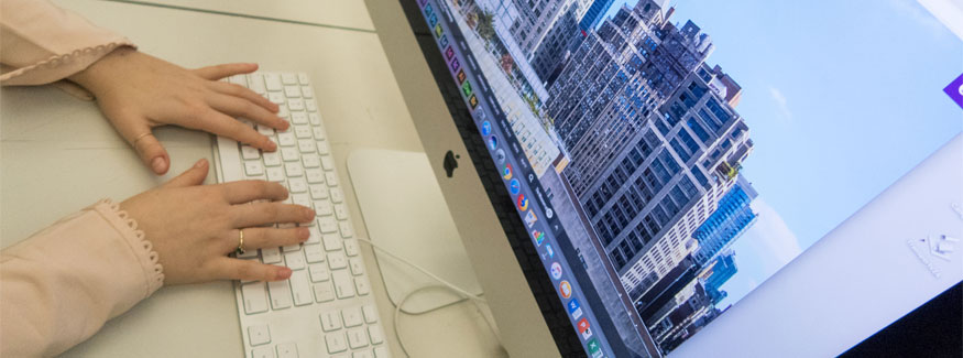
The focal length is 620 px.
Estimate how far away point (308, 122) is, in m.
0.724
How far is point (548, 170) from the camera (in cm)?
51.7
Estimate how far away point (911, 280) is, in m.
0.344
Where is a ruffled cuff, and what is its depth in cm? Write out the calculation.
Pixel: (133, 242)
Opposite edges: (105, 199), (162, 285)
Span in pixels = √((162 − 105)² + (285 − 199)²) = 103 px
True span ≈ 8.9 cm
Distance = focal length × true span / span in pixels = 620 × 8.9 / 103 = 53.6 cm
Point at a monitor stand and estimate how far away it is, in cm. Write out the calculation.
Pixel: (409, 227)
Opposite edges: (374, 150), (446, 304)
Span in pixels = √((446 − 374)² + (304 − 150)²) = 170 px
True span ≈ 19.6 cm
Distance = focal length × true span / span in pixels = 620 × 19.6 / 170 = 71.5 cm
